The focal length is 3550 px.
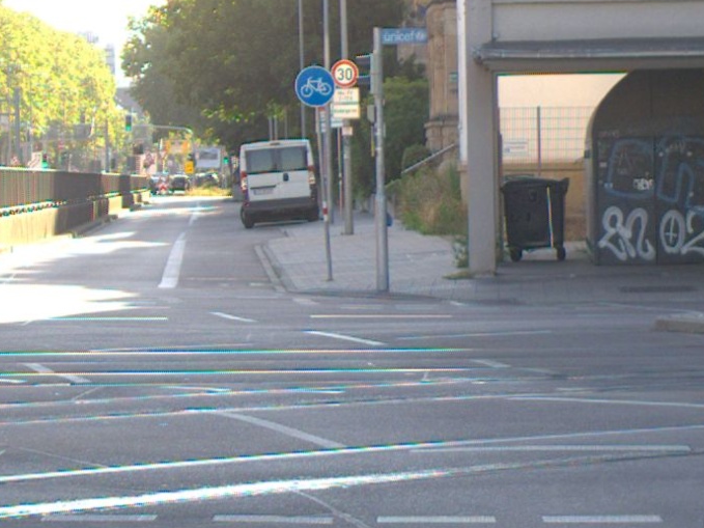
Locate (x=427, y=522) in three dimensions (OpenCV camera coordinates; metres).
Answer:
(0.32, 1.08, 15.04)

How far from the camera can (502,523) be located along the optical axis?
15.3m

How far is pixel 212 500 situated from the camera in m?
16.1

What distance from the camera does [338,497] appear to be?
16.0 m

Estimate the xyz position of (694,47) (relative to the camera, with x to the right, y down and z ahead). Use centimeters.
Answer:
(459, -288, 4786)

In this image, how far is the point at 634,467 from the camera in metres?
17.7

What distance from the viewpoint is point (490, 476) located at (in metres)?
17.3

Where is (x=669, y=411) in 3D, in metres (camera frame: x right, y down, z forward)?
(1.90, 0.88, 21.52)

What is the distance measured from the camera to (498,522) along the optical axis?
15099mm

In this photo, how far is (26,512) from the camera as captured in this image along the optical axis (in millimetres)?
15583

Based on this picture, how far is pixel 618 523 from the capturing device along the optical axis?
1498cm

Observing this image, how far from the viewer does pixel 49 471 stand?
17878 mm
